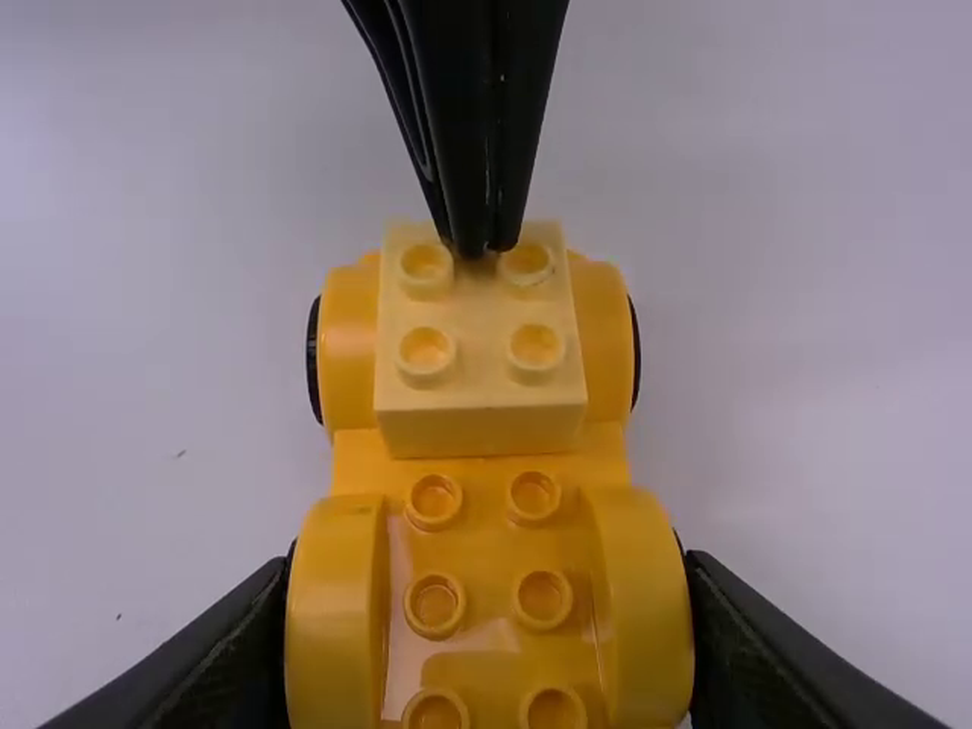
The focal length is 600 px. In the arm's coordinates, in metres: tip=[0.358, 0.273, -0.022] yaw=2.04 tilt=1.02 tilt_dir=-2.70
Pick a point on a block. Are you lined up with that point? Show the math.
Block: pixel (479, 430)
Spot straight below the gripper: (492, 589)
Offset right in the picture ≈ -0.003 m
Offset up in the picture ≈ 0.021 m
Picture right, in the arm's axes = (cos(yaw), sin(yaw)) = (cos(2.04), sin(2.04)) = (-0.452, 0.892)
Picture up, in the arm's axes = (-sin(yaw), cos(yaw)) = (-0.892, -0.452)
Move = offset right · picture right + offset up · picture up = -0.003 · (-0.452, 0.892) + 0.021 · (-0.892, -0.452) = (-0.017, -0.012) m
Target = tip + move = (0.358, 0.273) + (-0.017, -0.012) = (0.341, 0.261) m
Length of the move = √((-0.017)² + (-0.012)²) = 0.021 m
Lined up (within 0.02 m)? 0.021 ≥ 0.02, so no
